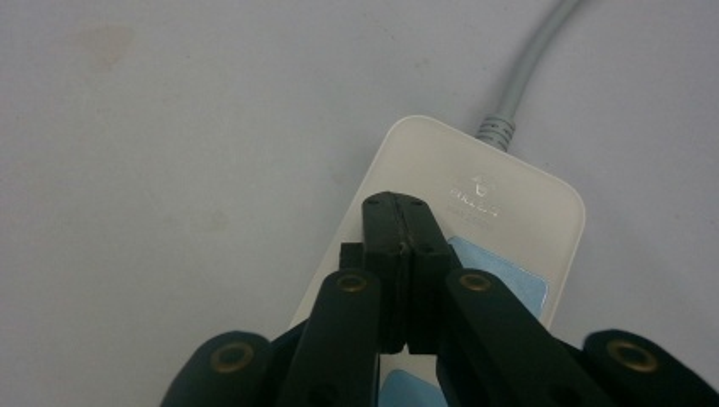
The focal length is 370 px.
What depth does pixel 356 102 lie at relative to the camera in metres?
0.148

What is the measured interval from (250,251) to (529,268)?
9.4cm

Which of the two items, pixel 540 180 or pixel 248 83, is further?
pixel 248 83

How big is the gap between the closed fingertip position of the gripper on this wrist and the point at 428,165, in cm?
2.2

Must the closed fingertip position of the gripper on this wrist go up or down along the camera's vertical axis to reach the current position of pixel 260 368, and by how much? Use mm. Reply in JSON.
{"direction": "down", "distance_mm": 17}

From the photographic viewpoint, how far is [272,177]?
14.0 centimetres

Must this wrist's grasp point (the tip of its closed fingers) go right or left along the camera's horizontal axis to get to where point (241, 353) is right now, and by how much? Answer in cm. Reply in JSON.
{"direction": "left", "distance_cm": 2.7}

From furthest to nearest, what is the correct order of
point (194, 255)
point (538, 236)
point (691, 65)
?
point (691, 65) > point (194, 255) > point (538, 236)

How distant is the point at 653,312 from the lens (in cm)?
13.7

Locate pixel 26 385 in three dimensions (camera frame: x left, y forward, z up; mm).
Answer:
(111, 122, -61)

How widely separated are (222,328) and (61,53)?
0.127 metres

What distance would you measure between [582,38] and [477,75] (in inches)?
2.03

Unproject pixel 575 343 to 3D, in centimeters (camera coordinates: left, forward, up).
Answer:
(-7.9, 13.3, -5.1)

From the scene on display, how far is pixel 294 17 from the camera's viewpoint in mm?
154

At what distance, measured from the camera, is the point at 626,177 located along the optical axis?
0.482ft

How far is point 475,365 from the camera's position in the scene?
5.7 cm

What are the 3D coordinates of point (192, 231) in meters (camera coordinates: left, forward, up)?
(0.061, 0.135, -0.010)

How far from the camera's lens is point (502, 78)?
0.502 ft

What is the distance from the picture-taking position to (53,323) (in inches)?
4.98

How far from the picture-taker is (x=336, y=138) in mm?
144

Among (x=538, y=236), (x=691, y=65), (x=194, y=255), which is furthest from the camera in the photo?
(x=691, y=65)

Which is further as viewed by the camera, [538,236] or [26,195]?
[26,195]

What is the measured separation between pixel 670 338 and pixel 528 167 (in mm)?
89

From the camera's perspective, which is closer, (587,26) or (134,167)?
(134,167)

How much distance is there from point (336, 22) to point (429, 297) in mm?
127

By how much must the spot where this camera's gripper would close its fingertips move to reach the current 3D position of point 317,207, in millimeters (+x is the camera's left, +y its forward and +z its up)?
(24, 26, 5)

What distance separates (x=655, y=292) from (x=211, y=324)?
165 mm
